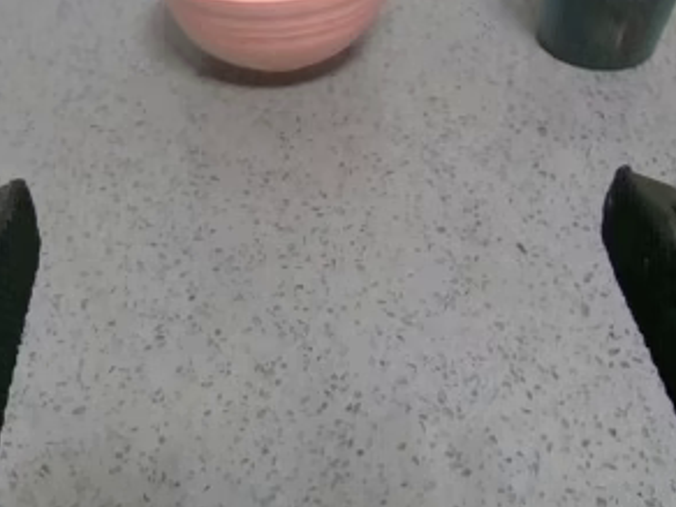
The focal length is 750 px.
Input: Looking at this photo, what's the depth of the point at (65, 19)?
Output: Around 20.0 inches.
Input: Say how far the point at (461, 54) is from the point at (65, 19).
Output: Around 10.8 inches.
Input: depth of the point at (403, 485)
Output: Around 11.1 inches.
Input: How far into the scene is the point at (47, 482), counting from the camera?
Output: Around 10.9 inches.
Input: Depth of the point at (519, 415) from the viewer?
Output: Around 11.9 inches.
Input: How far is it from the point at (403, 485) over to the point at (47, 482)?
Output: Around 5.3 inches.
